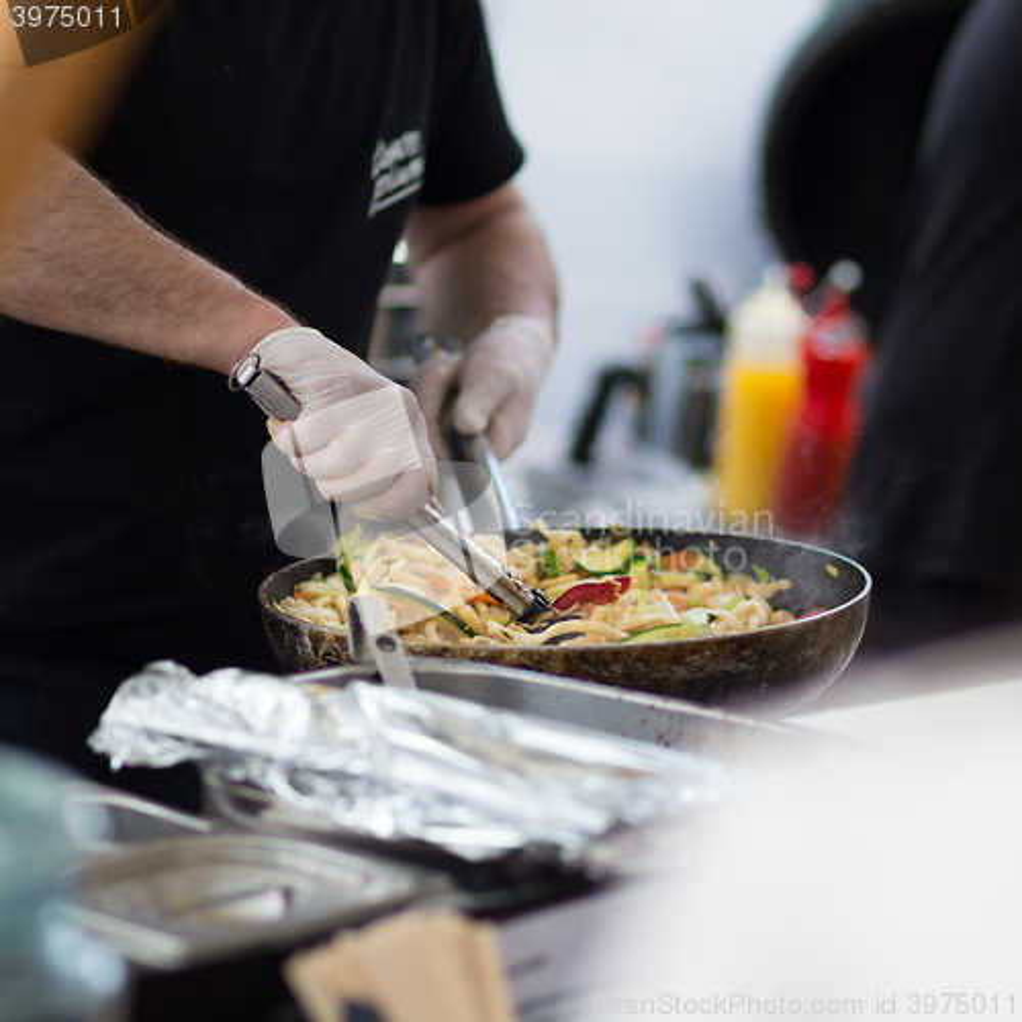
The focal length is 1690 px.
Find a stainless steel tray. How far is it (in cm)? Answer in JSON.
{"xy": [234, 896], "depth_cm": 83.4}
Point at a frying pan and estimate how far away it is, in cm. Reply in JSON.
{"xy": [657, 665], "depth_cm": 109.7}
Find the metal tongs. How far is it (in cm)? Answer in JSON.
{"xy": [422, 520], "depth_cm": 129.1}
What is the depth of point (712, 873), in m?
0.875
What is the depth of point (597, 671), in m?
1.095
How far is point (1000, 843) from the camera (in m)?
0.923
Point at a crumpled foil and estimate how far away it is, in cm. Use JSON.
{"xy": [403, 759], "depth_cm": 87.9}
